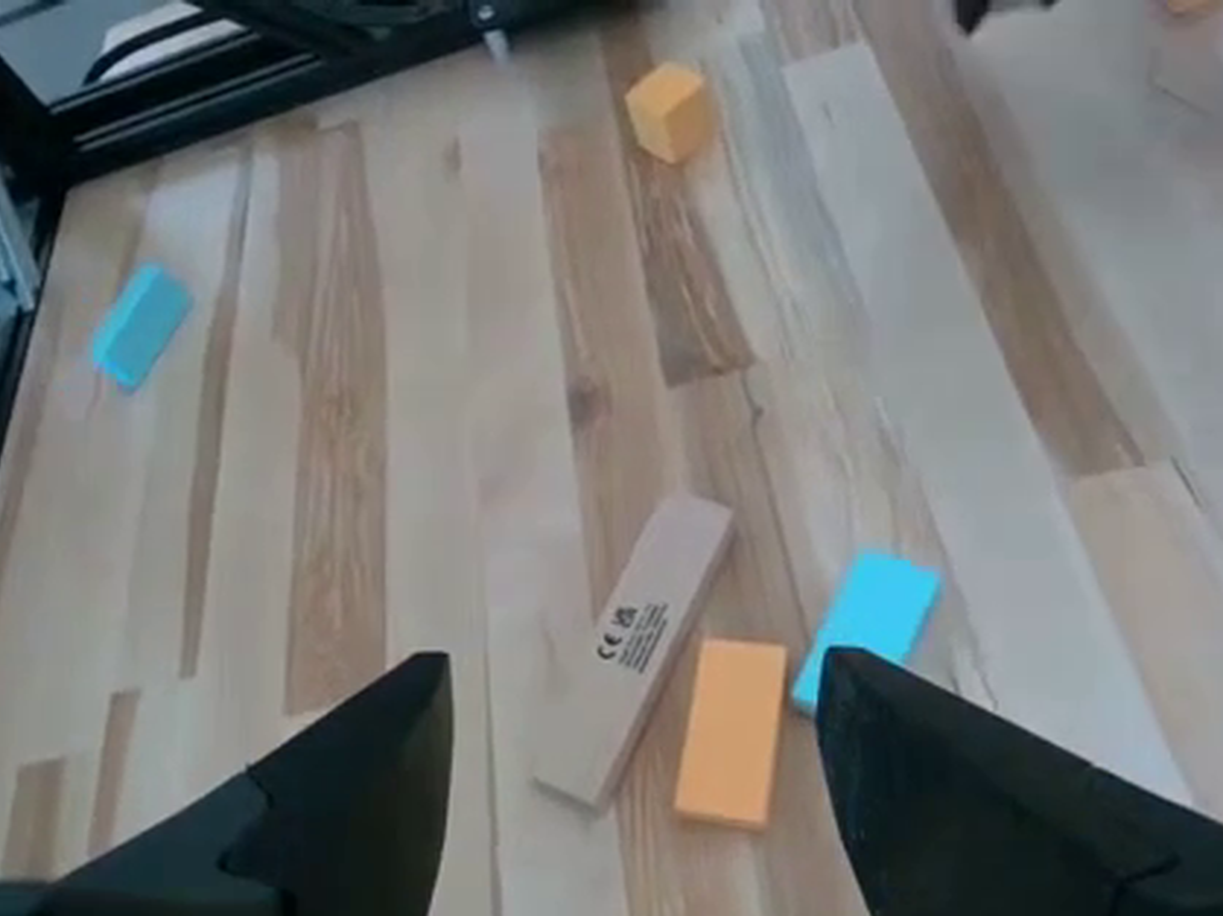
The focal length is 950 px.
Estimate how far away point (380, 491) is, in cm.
43.1
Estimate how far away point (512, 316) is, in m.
0.459
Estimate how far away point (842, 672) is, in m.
0.099
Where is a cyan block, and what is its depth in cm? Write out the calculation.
Pixel: (144, 319)
Opposite edges: (108, 374), (170, 278)
Apparent size = √((170 - 108)² + (374 - 278)²) = 114 px
True size ≈ 6.4 cm
Depth = focal length · true size / apparent size = 950 · 6.4 / 114 = 53.3 cm
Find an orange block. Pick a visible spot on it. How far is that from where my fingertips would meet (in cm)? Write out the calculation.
Where the fingertips would meet: at (640, 695), depth ≈ 10.9 cm
Orange block: at (669, 100), depth ≈ 45.6 cm
Forward = object depth - fingertip depth = 45.6 - 10.9 = 34.7 cm
Right of the fingertips ≈ 4.8 cm
Down from the fingertips ≈ -22.9 cm
Distance = √(forward² + right² + down²) = √(34.7² + 4.8² + (-22.9)²) = 41.9 cm
